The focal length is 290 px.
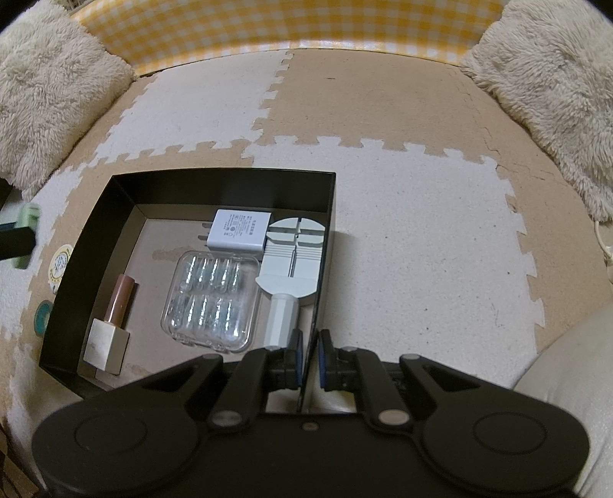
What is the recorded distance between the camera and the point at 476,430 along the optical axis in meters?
0.046

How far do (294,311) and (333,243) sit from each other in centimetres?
7.4

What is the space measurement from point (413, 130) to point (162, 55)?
0.537m

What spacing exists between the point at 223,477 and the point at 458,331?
200mm

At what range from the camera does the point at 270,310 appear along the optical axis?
183mm

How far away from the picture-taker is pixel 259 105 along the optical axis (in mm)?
327

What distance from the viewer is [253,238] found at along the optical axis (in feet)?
0.680

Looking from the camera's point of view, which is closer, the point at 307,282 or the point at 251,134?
the point at 307,282

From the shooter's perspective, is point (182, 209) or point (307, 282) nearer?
point (307, 282)

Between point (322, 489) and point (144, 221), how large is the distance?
0.283m

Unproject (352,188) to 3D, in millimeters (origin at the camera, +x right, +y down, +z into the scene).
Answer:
(36, -71, 255)

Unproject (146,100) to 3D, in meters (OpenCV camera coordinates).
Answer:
(-0.297, -0.293, 0.381)

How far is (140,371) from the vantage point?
0.616 feet

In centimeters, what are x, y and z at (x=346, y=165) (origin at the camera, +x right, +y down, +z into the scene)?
(3.3, -9.9, 26.8)

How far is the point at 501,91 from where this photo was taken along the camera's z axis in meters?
0.297

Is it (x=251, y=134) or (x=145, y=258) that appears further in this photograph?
(x=251, y=134)

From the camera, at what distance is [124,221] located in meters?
0.221

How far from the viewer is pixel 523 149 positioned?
0.911ft

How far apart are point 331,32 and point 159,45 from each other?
0.350 m

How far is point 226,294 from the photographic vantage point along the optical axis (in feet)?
0.651

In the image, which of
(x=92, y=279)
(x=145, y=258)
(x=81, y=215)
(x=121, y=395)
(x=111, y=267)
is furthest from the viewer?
(x=81, y=215)

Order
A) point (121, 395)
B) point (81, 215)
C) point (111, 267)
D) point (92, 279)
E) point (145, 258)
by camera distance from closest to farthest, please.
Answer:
point (121, 395)
point (92, 279)
point (111, 267)
point (145, 258)
point (81, 215)

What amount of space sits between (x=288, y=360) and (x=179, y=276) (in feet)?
0.501
